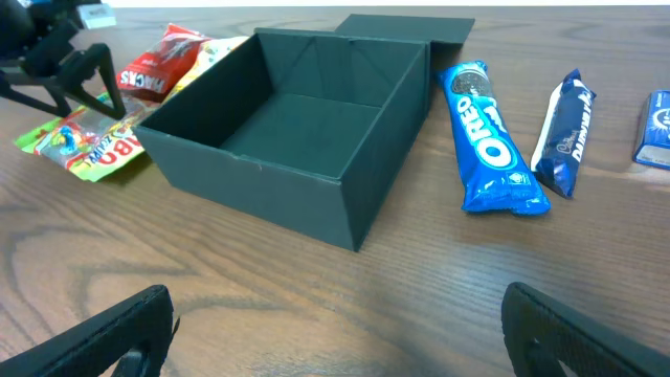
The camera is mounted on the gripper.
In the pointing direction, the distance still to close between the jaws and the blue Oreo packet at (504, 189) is 14.7 cm.
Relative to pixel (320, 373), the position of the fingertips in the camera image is higher.
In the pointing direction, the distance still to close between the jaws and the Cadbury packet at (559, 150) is 17.9 cm.
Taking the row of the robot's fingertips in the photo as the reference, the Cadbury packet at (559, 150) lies above it.
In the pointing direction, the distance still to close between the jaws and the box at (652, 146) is 17.9 cm.
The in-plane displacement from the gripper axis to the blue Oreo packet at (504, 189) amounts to 12.1 cm to the right and 3.0 cm down.
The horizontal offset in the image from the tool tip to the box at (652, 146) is 24.6 cm to the right.
